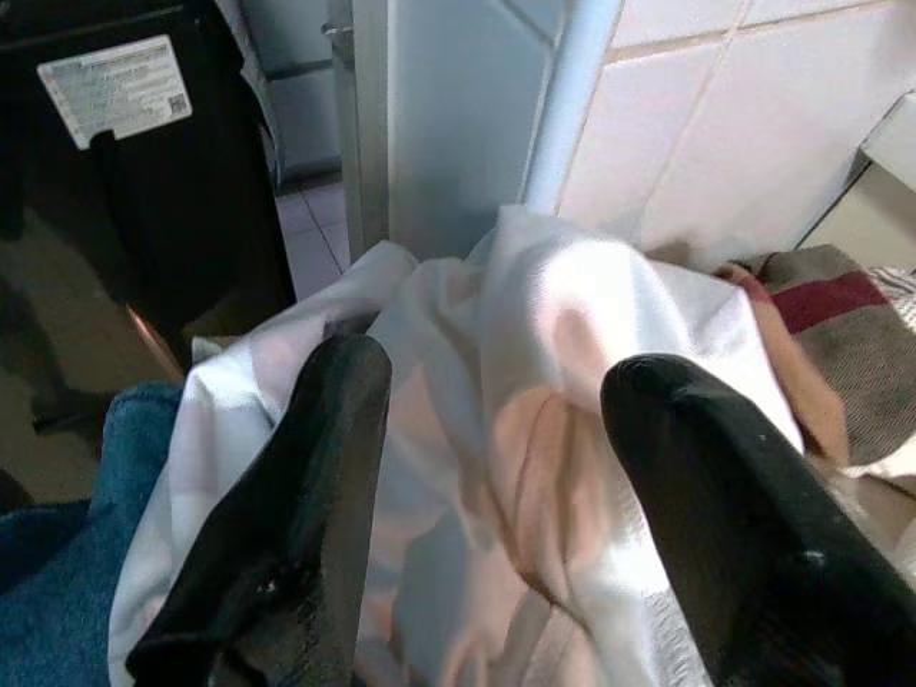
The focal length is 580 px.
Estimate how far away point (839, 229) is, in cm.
31.9
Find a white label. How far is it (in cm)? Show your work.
Pixel: (115, 89)
Edge pixels: (103, 49), (128, 136)
Size in the image = √((128 − 103)² + (136 − 49)²) = 91 px
True size ≈ 5.1 cm
Distance from the camera = focal length × true size / size in the image = 580 × 5.1 / 91 = 32.5 cm
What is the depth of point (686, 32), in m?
0.178
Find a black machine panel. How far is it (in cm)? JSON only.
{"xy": [136, 274], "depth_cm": 46.3}
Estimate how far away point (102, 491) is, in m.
0.201
